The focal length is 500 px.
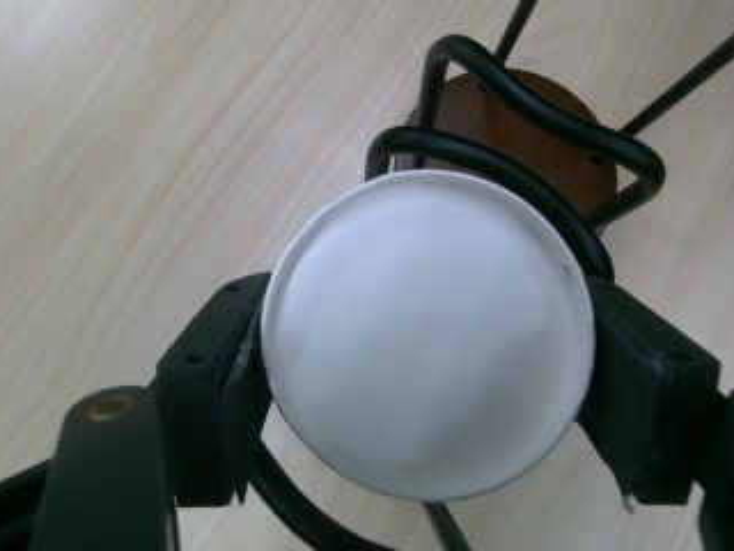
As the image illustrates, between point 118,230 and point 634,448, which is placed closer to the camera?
point 634,448

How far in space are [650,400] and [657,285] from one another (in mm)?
198

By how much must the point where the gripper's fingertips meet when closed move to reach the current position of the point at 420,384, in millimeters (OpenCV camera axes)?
(-2, 11, -33)

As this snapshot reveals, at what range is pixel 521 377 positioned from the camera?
79 millimetres

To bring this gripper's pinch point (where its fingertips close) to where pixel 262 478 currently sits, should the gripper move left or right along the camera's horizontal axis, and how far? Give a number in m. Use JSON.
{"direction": "left", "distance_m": 0.027}

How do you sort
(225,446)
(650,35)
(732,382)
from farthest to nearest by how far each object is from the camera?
(650,35), (732,382), (225,446)

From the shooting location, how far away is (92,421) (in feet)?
0.21

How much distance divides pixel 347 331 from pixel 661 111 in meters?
0.18

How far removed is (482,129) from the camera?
0.24m

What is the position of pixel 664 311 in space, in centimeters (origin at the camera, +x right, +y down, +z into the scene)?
(14.3, 1.7, 23.8)

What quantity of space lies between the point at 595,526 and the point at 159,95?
0.953ft

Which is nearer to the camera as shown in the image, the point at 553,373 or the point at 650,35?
the point at 553,373

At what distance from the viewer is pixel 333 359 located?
8.1cm

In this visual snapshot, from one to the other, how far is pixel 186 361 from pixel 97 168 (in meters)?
0.21

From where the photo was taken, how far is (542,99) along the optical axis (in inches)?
4.54

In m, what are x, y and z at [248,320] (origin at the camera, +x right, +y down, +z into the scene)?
(-0.020, 0.008, 0.085)

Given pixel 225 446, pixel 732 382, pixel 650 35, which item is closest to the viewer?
pixel 225 446

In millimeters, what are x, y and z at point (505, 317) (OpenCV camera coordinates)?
(22, 7, 80)

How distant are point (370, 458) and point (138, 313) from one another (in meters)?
0.19

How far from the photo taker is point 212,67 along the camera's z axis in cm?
25.2

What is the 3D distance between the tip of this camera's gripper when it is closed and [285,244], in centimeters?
13.6

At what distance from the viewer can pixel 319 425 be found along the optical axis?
0.260 ft

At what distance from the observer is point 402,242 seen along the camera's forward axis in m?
0.08

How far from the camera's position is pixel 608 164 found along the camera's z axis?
23.9 centimetres

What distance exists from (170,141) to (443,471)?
22.2cm

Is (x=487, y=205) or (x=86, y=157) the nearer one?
(x=487, y=205)

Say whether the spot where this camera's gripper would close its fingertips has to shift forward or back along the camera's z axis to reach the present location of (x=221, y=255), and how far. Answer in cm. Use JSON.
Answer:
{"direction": "forward", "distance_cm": 12.3}
